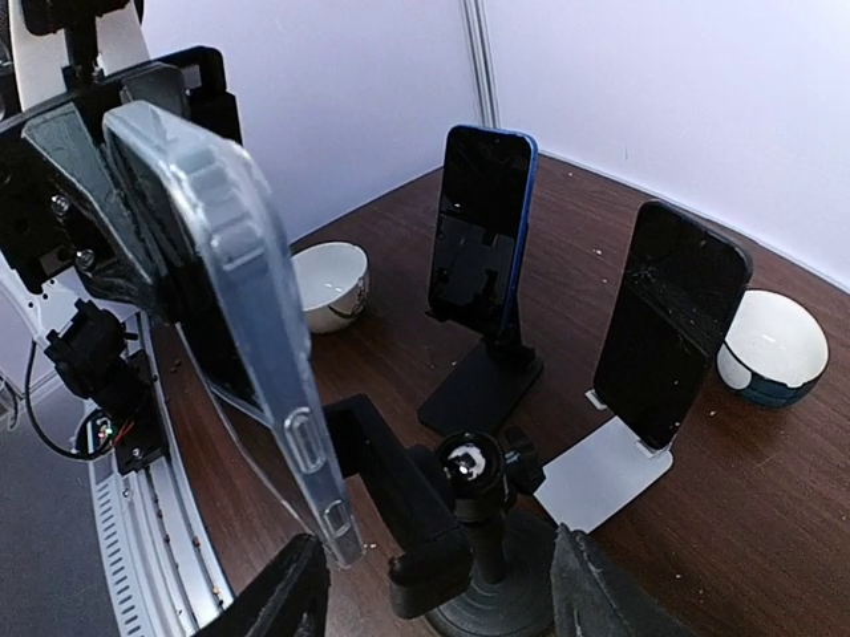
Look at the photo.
How far sideways must you move the gripper to be aligned with the black stand at (488, 384)? Report lengths in centimetres. right: 4.9 centimetres
Quick one: in the hand's frame, is the phone at (492, 165) up or down from the tool line, and how far? Report lengths in centimetres. up: 6.3 centimetres
Where does the phone at (492, 165) sit laterally compared with the fingertips? Report lengths in centimetres. right: 3.8 centimetres
how much further forward from the gripper tips to the black stand at (488, 384)
Report lengths in centimetres. 28.7 centimetres
how much further forward from the gripper tips to the white-and-blue bowl at (774, 352)
Report lengths in centimetres. 24.2 centimetres
